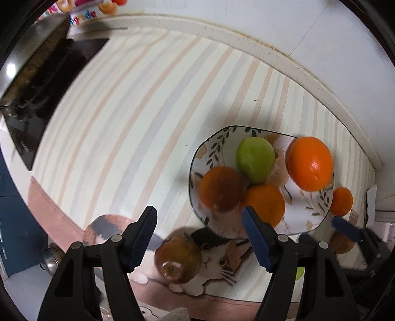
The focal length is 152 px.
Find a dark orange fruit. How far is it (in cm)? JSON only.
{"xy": [221, 189], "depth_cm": 15.8}
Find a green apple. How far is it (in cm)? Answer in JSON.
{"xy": [256, 159], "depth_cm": 16.8}
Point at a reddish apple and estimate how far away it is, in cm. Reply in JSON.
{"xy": [178, 259], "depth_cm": 15.0}
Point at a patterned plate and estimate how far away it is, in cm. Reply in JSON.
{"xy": [318, 217], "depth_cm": 20.1}
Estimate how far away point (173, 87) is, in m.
0.232
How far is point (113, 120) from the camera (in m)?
0.218
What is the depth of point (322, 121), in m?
0.252
